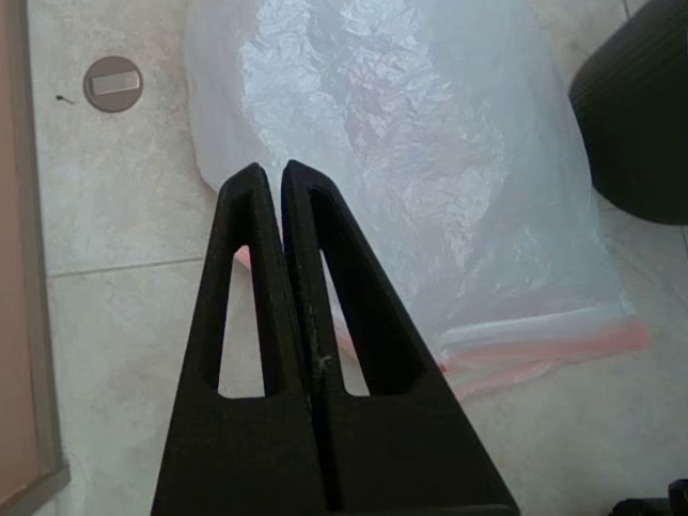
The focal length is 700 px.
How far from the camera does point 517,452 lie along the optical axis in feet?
2.231

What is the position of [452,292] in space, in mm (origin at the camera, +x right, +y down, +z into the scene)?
(81, 26, 575)

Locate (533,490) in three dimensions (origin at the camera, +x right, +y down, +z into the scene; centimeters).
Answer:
(16.4, 20.7, 67.8)

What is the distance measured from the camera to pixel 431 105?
1.837ft

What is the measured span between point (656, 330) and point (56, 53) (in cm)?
63.5

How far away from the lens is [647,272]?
721 millimetres

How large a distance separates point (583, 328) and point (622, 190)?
131 millimetres

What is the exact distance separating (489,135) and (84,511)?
46.6cm

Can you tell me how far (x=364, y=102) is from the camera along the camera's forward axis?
0.544 m

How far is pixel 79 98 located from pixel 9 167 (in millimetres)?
134

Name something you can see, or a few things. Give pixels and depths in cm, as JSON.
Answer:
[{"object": "bin", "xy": [657, 144], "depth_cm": 60.0}]

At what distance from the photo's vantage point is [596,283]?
2.237ft

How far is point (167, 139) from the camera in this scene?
66.2 cm

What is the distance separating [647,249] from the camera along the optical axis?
2.378 ft

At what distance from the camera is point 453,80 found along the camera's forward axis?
1.860ft
